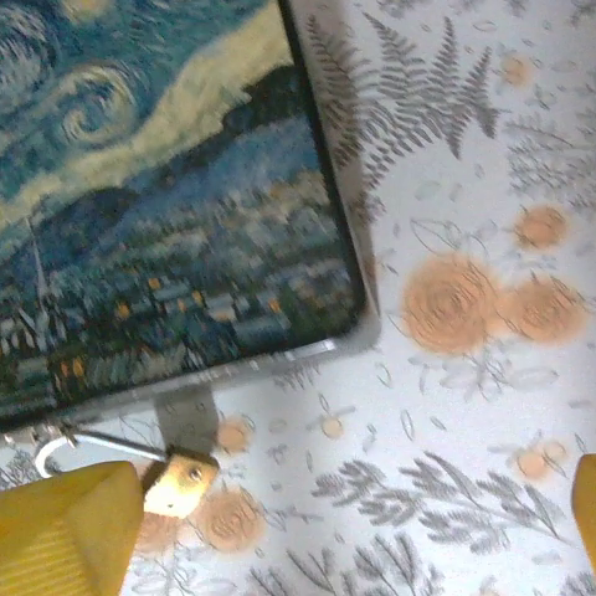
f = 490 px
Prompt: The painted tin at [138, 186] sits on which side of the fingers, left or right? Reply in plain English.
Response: The lateral correction needed for the painted tin at [138, 186] is to the left.

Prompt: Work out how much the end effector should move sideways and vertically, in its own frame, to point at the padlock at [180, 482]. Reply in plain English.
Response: The in-plane displacement from the gripper axis to the padlock at [180, 482] amounts to 3.0 inches to the left and 3.6 inches down.

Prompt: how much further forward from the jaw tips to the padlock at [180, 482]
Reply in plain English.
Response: The padlock at [180, 482] lies ahead of the gripper tips, along the gripper axis, by 3.5 inches.

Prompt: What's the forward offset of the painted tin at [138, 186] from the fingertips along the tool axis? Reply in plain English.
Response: The fingertips would come level with the painted tin at [138, 186] after a forward move of 3.7 inches.

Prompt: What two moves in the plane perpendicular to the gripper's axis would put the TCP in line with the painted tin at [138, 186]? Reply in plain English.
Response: To center the painted tin at [138, 186] on the tool axis, the gripper moves 2.8 inches to the left and 1.5 inches up.

